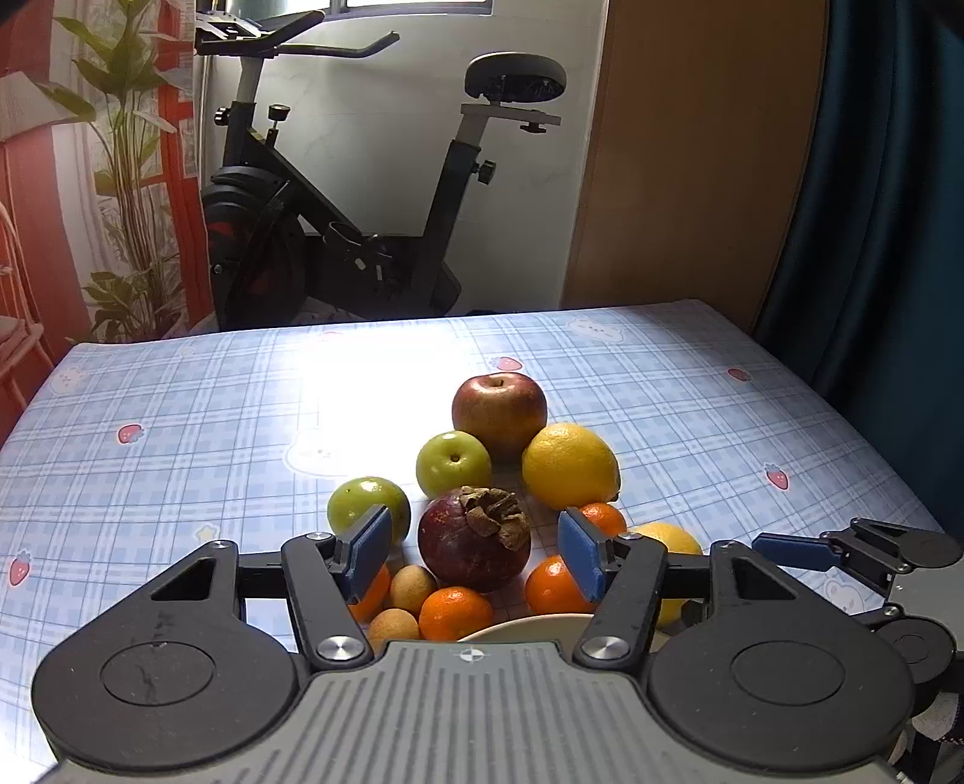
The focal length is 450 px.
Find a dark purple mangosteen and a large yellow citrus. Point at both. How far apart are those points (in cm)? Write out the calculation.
Dark purple mangosteen: at (476, 540), depth ≈ 21.3 cm
Large yellow citrus: at (569, 464), depth ≈ 26.3 cm
Offset across the image ≈ 6.4 cm
Depth offset = 26.3 - 21.3 = 5.0 cm
Distance = √(offset across the image² + depth offset²) = √(6.4² + 5.0²) = 8.1 cm
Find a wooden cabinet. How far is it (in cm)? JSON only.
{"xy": [692, 151], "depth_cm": 48.1}
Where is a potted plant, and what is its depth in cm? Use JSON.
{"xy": [130, 180], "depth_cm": 63.7}
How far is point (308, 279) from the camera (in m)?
1.105
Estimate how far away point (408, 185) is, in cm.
118.8
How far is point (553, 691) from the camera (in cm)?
5.1
